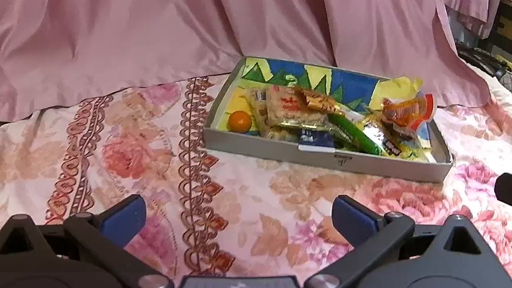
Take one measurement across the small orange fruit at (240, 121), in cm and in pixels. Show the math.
Actual span ≈ 3.4 cm
Opposite edges: (227, 120), (251, 123)
Span in the image = √((251 - 227)² + (123 - 120)²) = 24 px
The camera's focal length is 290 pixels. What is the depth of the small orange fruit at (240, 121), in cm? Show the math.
Depth = focal length × actual span / span in the image = 290 × 3.4 / 24 = 41.1 cm
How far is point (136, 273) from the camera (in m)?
0.062
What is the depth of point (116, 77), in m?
0.504
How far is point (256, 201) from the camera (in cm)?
32.3
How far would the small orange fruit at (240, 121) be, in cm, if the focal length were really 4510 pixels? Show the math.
Depth = focal length × actual span / span in the image = 4510 × 3.4 / 24 = 638.9 cm
